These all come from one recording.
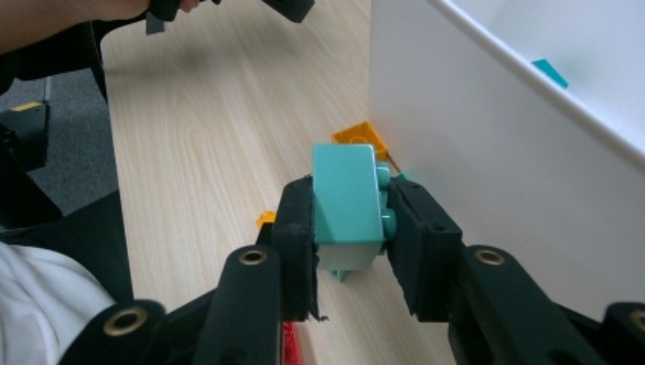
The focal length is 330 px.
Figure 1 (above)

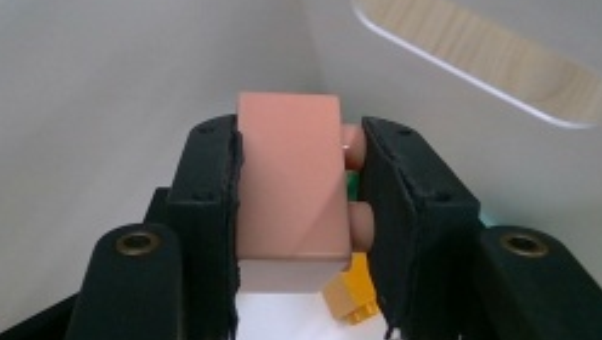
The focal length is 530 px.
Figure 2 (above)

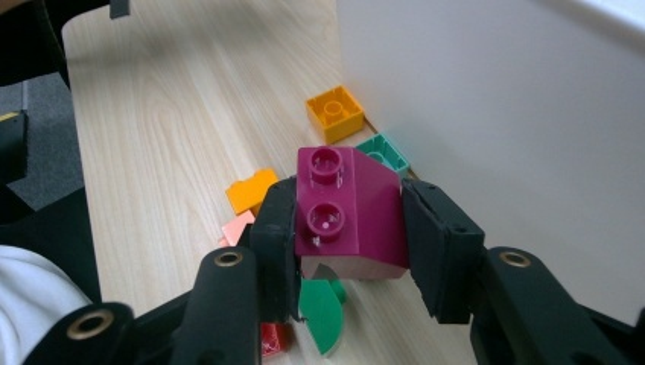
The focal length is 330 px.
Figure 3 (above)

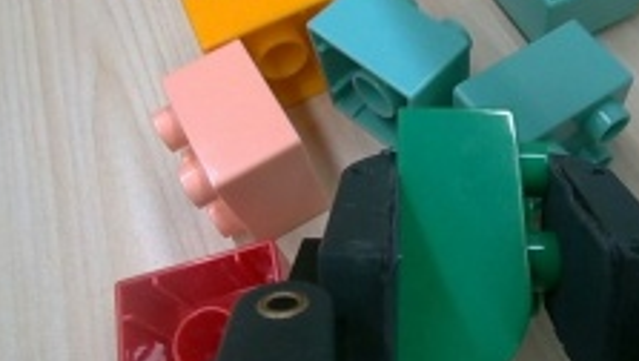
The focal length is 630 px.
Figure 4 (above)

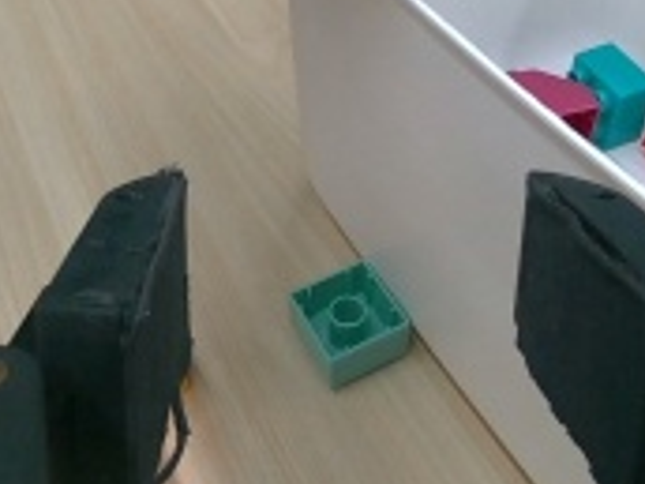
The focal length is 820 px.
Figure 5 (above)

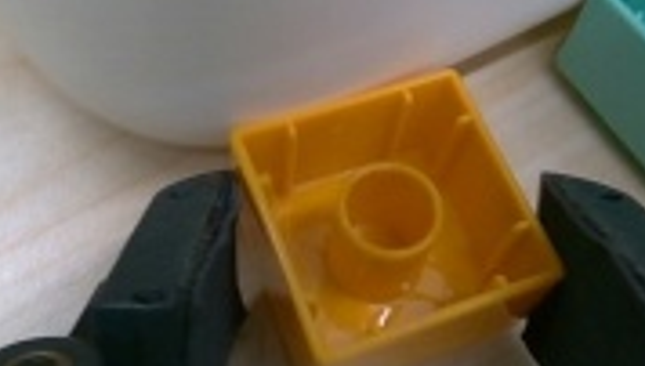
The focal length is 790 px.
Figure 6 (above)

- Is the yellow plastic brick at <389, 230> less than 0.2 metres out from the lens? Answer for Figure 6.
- Yes.
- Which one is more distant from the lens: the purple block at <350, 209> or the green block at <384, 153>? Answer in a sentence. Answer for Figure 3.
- Of the purple block at <350, 209> and the green block at <384, 153>, the one farther from the camera is the green block.
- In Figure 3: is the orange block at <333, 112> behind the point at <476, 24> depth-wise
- Yes.
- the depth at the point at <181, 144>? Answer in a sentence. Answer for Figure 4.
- The estimated depth of the point at <181, 144> from the camera is 0.137 metres.
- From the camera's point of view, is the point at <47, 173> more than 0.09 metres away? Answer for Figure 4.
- Yes.
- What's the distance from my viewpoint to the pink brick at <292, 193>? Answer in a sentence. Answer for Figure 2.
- Looking through the camera, the pink brick at <292, 193> is about 0.098 metres away.
